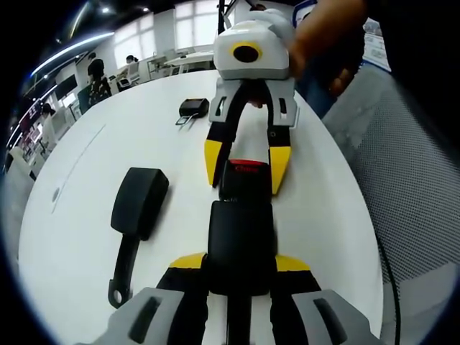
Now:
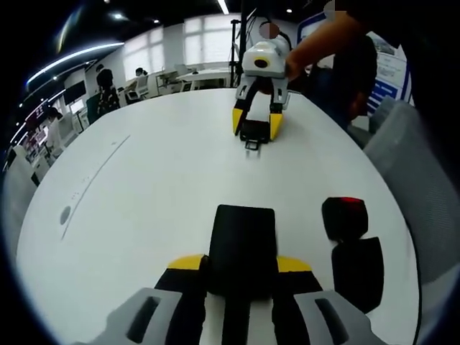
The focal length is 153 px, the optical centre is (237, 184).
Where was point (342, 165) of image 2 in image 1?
hidden
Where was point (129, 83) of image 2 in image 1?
[120, 70]
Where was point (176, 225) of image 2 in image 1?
[117, 184]
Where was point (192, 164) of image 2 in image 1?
[139, 141]
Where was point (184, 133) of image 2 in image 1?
[144, 117]
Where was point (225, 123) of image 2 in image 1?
[178, 104]
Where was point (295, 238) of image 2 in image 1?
[188, 192]
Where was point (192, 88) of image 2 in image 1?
[181, 72]
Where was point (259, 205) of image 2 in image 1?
[171, 166]
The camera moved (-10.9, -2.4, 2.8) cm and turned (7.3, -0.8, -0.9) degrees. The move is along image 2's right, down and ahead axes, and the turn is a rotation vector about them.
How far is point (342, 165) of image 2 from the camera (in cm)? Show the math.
Match in image 1: hidden, so can't triangulate
Depth by eye: about 21.3 cm
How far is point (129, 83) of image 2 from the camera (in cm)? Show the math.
Match in image 1: (120, 70)
Lens distortion: too large to triangulate
Depth by eye: about 247.5 cm
